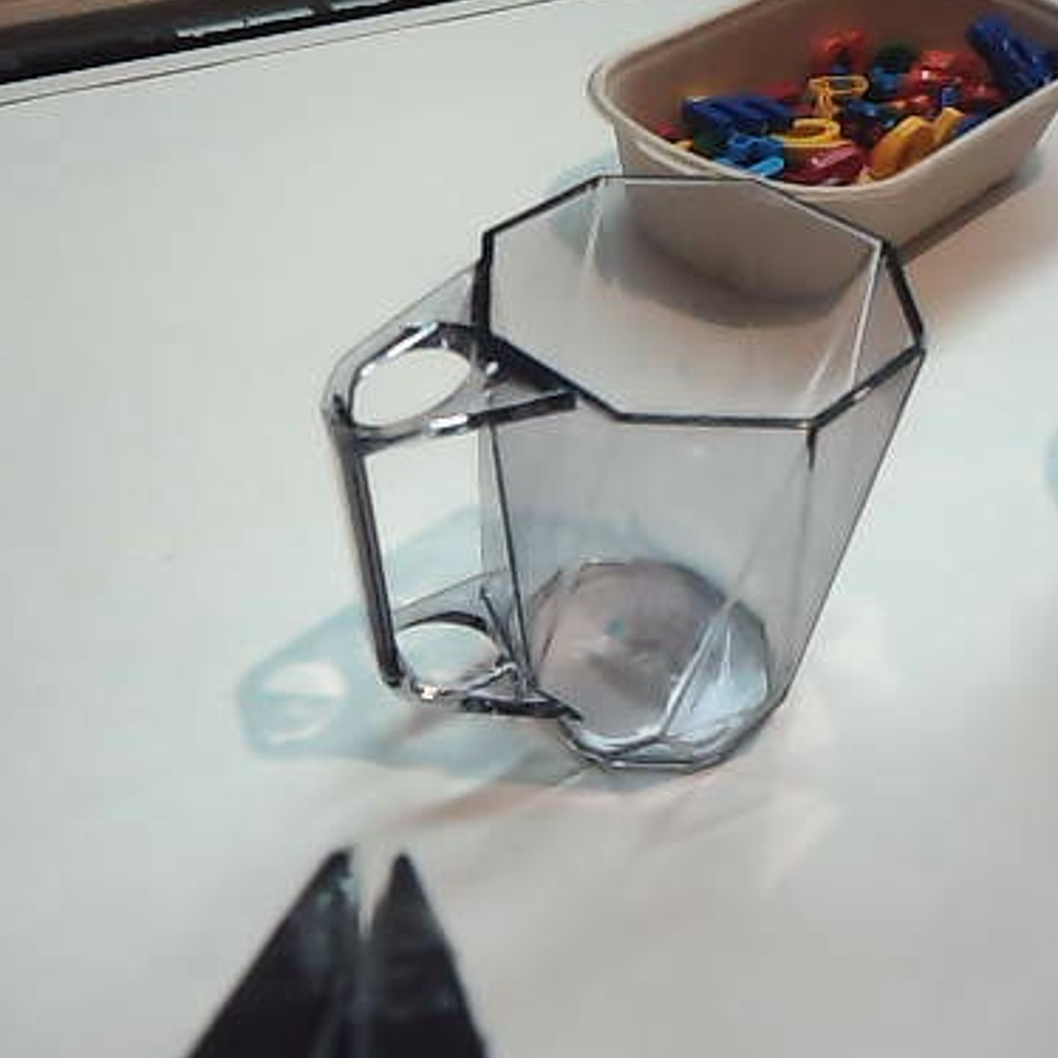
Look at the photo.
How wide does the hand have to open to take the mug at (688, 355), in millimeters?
Approx. 97 mm
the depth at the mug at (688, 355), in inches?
Approx. 10.7 in
